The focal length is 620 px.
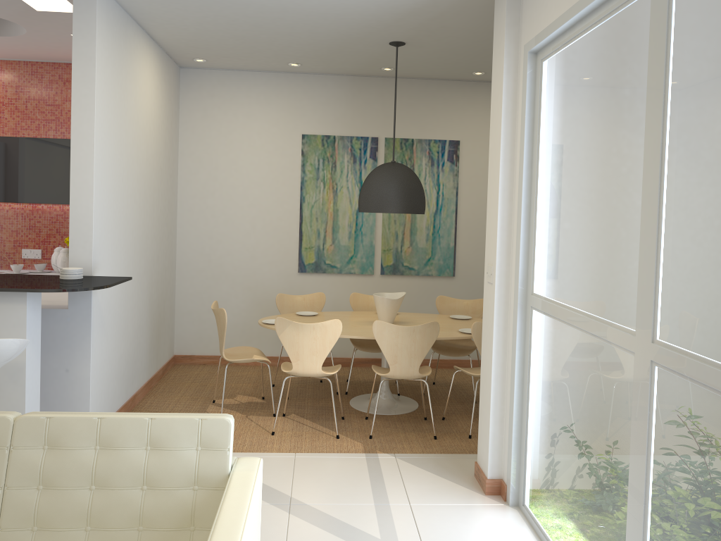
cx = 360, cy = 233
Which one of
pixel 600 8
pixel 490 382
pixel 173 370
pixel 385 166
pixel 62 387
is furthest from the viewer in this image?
pixel 173 370

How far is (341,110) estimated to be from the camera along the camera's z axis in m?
6.79

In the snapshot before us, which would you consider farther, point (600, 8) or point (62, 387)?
point (62, 387)

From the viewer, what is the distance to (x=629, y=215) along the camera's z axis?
248 cm

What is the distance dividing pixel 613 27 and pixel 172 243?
5.04 meters

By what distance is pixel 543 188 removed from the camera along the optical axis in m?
3.44

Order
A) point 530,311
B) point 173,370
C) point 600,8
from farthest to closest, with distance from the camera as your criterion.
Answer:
point 173,370
point 530,311
point 600,8

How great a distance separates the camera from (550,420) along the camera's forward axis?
3.24 meters

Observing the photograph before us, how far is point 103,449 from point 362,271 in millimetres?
4695

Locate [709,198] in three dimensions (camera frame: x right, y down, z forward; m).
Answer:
(1.10, -0.11, 1.97)

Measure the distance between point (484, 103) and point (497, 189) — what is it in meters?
3.35

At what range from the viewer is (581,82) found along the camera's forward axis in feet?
9.79

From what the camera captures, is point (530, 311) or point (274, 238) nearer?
point (530, 311)

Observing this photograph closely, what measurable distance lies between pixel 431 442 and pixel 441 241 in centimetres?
267

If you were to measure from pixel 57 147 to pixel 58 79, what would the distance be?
33.1 inches

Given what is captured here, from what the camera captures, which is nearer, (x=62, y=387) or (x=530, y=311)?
(x=530, y=311)

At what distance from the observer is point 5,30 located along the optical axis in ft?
18.6

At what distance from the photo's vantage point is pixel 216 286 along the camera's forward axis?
22.2ft

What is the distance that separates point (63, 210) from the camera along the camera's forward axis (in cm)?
663

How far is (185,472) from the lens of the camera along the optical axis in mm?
2251

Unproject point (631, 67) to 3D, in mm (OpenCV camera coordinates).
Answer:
(1087, -663, 2495)

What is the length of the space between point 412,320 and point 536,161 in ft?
8.39

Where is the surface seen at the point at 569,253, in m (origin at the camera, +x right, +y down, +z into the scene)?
(1.03, 0.10, 3.07)
